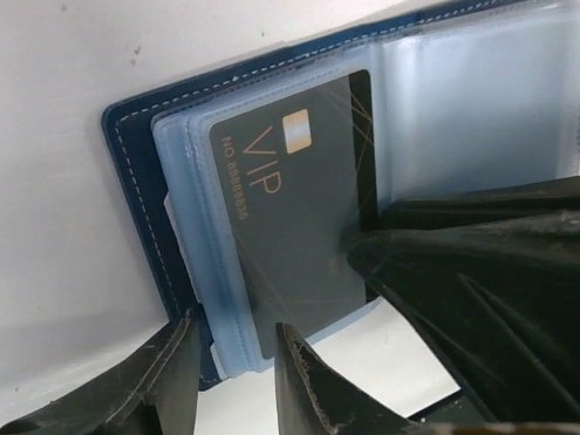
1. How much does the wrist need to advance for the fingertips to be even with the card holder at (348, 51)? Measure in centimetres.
6.2 centimetres
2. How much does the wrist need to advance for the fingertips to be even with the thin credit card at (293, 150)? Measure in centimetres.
3.8 centimetres
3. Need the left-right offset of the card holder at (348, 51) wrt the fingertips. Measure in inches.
right 1.3 inches
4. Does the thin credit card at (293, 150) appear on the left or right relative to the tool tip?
right
